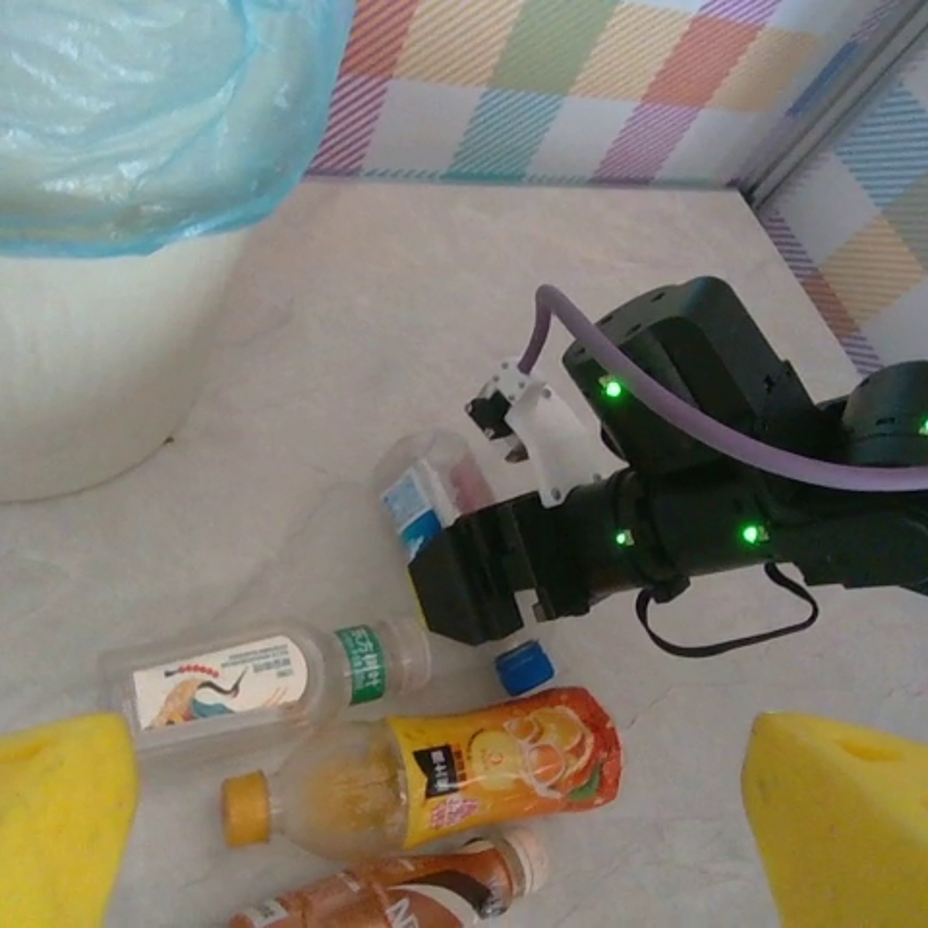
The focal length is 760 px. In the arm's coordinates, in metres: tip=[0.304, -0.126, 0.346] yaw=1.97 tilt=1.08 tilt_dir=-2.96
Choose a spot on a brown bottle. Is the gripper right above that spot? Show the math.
Brown bottle: pixel (468, 888)
Going straight down, the gripper lands at: (178, 908)
Offset right in the image ~ 0.127 m
Offset up in the image ~ 0.008 m
Image right, in the arm's axes = (cos(yaw), sin(yaw)) = (cos(1.97), sin(1.97)) = (-0.389, 0.921)
Image up, in the arm's axes = (-sin(yaw), cos(yaw)) = (-0.921, -0.389)
Move = offset right * image right + offset up * image up = 0.127 * (-0.389, 0.921) + 0.008 * (-0.921, -0.389) = (-0.057, 0.114) m
New position = tip + move = (0.304, -0.126) + (-0.057, 0.114) = (0.247, -0.012) m
Length of the move = sqrt((-0.057)**2 + 0.114**2) = 0.127 m
Lined up (within 0.02 m)? 0.127 >= 0.02, so no
